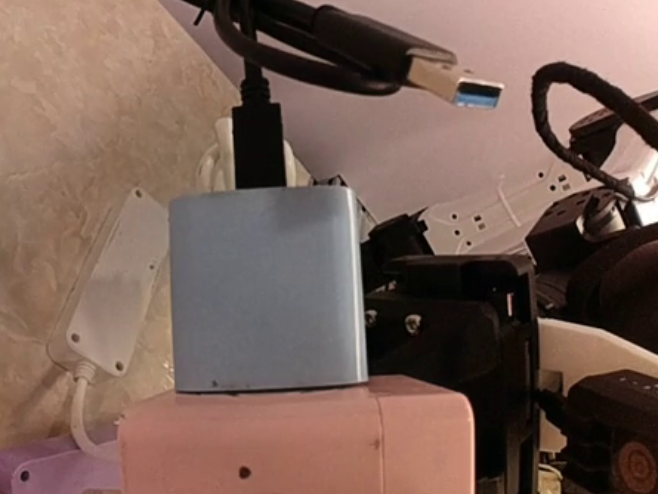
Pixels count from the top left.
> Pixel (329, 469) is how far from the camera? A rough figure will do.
About 75 mm.
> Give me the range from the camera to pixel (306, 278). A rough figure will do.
About 97 mm.
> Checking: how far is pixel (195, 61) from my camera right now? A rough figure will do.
About 632 mm.
